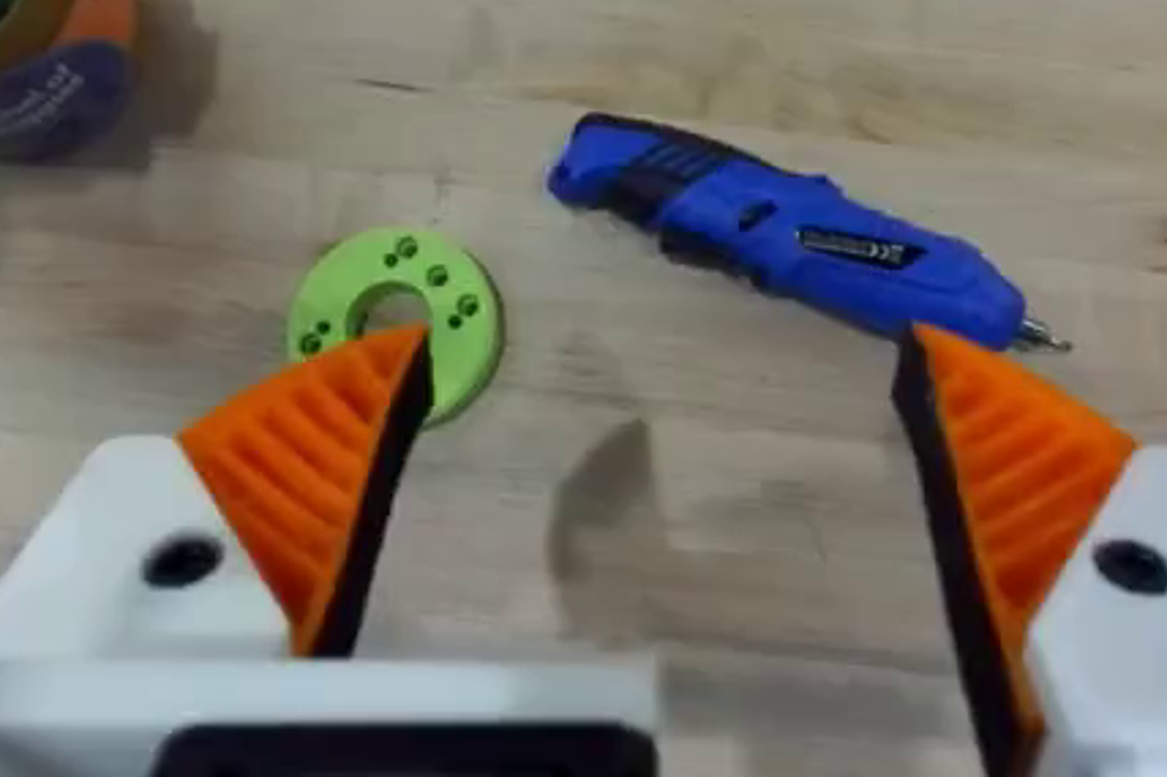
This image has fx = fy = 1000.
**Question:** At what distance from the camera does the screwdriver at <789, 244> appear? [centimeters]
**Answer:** 40.1 cm

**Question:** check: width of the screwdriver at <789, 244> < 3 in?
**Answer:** Yes

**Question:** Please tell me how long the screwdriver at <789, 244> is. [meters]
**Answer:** 0.216 m

